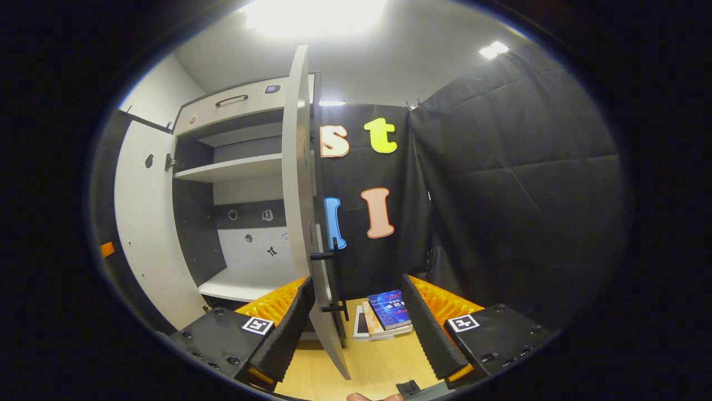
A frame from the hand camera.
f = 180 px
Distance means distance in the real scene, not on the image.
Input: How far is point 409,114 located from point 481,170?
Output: I'd say 0.761 m.
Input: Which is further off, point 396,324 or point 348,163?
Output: Point 348,163, I'd say.
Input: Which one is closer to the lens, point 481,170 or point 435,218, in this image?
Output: Pretty sure it's point 481,170.
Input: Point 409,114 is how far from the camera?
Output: Looks like 1.080 m.
